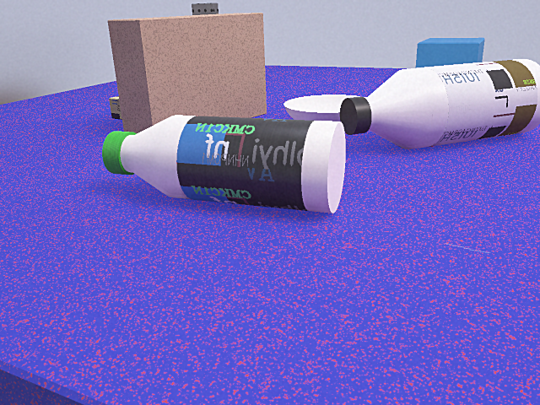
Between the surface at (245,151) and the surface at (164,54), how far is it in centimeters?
21.4cm
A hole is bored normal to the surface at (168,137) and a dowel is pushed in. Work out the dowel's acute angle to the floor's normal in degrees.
47 deg
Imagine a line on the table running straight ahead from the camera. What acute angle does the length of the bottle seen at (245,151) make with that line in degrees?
71 deg
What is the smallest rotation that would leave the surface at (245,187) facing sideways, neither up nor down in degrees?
16 deg
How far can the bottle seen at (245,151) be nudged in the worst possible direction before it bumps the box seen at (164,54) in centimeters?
10.5cm
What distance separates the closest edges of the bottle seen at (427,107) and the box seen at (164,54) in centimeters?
15.7cm
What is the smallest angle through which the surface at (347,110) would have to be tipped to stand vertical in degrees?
0 deg
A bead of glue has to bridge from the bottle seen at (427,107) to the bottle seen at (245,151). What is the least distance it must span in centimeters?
7.6cm
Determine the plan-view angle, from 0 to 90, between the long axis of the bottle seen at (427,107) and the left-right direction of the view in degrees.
20 deg
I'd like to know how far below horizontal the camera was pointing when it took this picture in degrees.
22 deg
